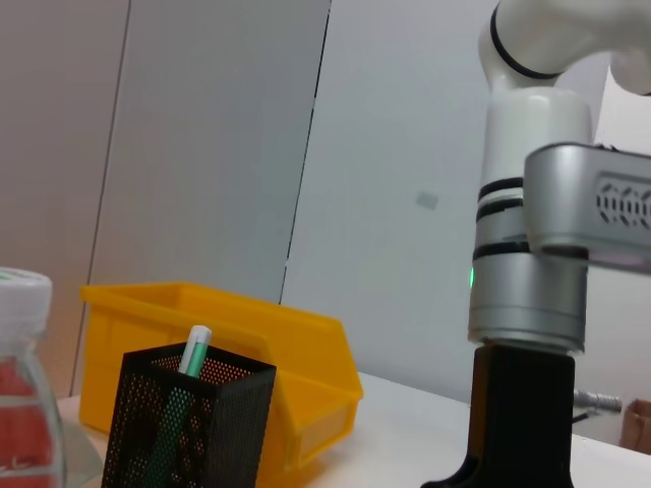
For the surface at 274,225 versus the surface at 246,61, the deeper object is the surface at 274,225.
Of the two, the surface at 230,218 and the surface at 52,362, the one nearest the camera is the surface at 52,362.
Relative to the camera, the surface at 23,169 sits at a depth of 51.9 cm.
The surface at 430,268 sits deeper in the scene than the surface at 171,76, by 24.4 cm.
